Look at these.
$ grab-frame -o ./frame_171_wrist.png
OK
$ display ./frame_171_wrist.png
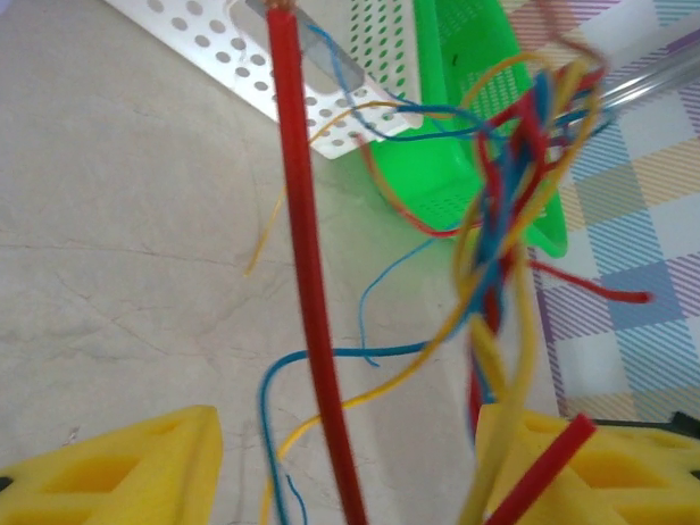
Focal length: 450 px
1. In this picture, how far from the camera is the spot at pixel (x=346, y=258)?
34.1 centimeters or so.
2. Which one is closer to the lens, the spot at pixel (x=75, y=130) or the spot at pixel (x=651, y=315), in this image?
Closer: the spot at pixel (x=75, y=130)
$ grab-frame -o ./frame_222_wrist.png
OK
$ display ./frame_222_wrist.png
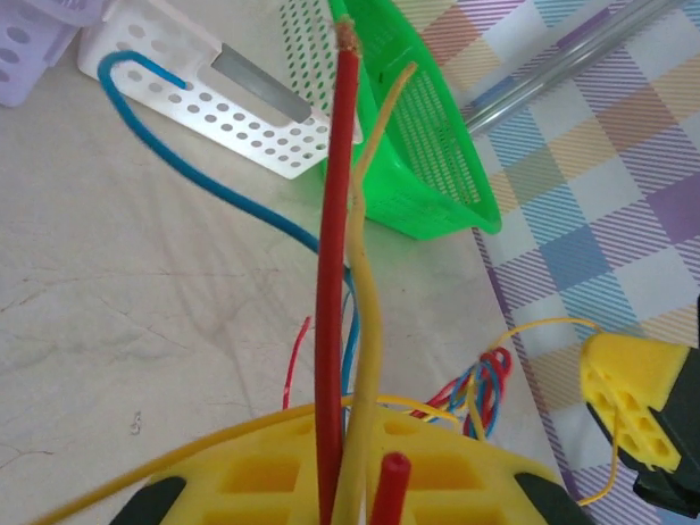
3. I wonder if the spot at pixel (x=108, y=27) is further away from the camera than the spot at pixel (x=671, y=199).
No.
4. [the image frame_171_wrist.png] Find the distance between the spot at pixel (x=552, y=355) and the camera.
I'd estimate 70.4 centimeters.
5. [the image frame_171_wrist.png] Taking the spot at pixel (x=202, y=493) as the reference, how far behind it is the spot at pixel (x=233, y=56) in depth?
18.1 centimeters, approximately.
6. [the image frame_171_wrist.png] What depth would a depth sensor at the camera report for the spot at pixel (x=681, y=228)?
Its depth is about 64.4 centimeters.
